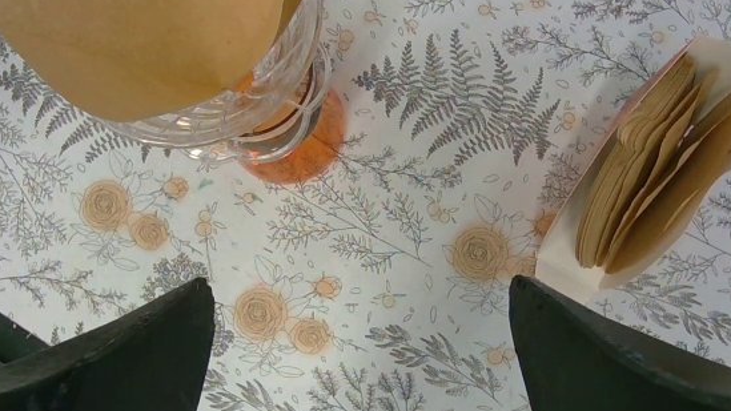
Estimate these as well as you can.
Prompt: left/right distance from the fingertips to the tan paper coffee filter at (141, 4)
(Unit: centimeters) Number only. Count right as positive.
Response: -6.9

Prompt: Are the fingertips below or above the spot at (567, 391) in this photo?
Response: above

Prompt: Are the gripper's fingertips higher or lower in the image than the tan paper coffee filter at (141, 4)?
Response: lower

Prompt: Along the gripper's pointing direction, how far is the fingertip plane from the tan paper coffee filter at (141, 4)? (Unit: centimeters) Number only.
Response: 7.8

